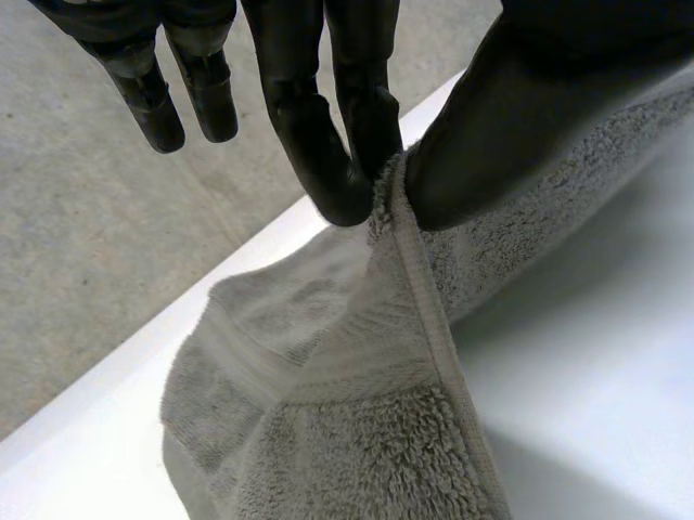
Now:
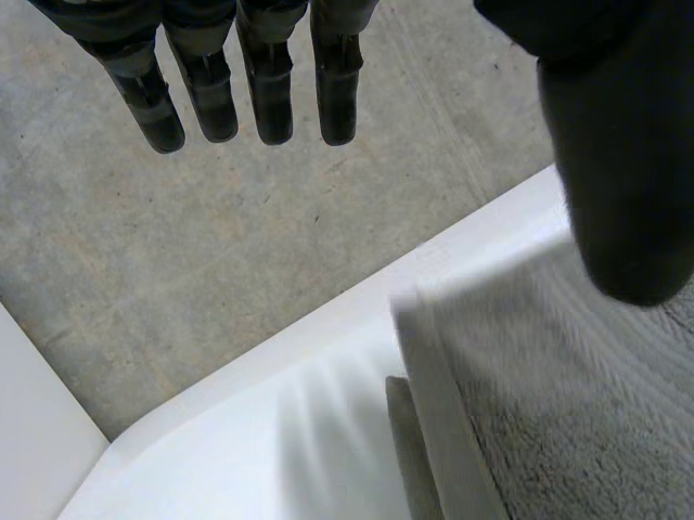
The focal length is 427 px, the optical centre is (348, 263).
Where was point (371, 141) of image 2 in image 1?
[129, 208]
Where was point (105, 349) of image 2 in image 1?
out of view
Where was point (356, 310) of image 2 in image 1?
[127, 363]
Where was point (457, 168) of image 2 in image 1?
[211, 220]
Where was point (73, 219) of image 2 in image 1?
out of view
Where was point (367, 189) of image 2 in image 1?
[131, 249]
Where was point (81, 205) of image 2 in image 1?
out of view
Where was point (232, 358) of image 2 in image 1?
[15, 427]
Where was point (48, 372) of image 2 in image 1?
out of view
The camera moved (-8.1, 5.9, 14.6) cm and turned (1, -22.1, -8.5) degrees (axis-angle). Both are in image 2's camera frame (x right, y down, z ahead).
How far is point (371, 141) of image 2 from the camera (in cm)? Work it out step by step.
Match in image 1: (129, 208)
Lens distortion: small
Corrected for the turn = (129, 208) rotated by (-1, 22.1, 8.5) degrees = (319, 204)
Shift in y = 204 - 141 = 63 px
Pixels from centre = 204 - 263 = -59 px
Depth = (focal length * move down - pixels from centre * move ahead) / shift = (427 * 5.9 - (-59) * 14.6) / 63 = (2519.3 - (-861.4)) / 63 = 3380.7 / 63 = 53.7 cm
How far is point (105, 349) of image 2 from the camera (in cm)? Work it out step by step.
Match in image 1: out of view, so can't triangulate
Depth by eye: about 51.4 cm
